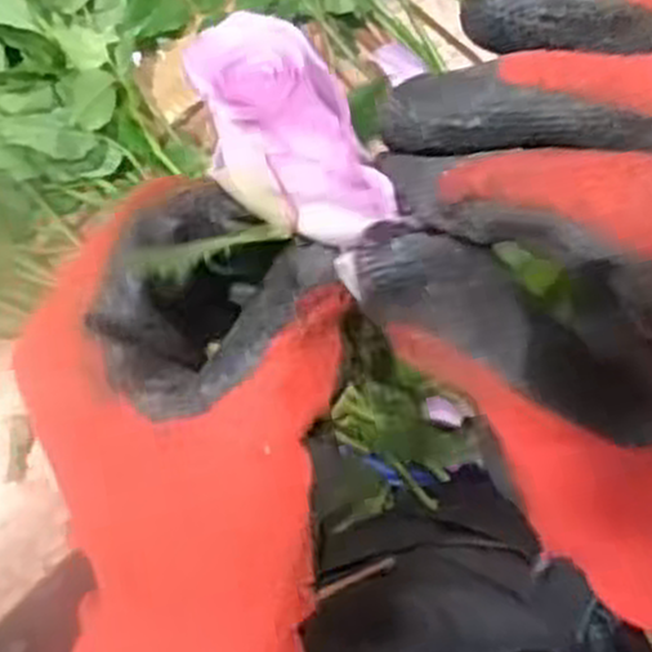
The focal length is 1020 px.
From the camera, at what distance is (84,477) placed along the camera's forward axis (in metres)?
0.234

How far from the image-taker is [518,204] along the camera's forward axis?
181mm

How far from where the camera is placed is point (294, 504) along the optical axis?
0.228 meters

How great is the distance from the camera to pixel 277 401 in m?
0.225

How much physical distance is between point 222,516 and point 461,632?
215mm

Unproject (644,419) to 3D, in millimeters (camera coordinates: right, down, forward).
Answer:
(62, 17, 207)

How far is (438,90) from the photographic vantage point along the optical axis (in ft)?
0.619

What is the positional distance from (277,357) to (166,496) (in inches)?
1.52

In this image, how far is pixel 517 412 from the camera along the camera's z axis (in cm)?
20.4

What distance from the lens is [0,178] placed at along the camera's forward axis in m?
0.604

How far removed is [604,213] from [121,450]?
11.6 centimetres

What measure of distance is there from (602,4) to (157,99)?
499 mm

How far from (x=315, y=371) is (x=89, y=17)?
1.589 ft

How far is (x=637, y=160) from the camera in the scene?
0.178 m

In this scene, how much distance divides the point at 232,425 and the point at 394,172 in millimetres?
67

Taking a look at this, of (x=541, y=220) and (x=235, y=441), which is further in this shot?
(x=235, y=441)

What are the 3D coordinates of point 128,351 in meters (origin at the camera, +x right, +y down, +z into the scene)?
(-0.045, 0.005, 0.232)

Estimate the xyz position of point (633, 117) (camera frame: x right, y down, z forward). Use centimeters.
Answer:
(5.5, -3.8, 18.4)

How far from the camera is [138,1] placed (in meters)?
0.650
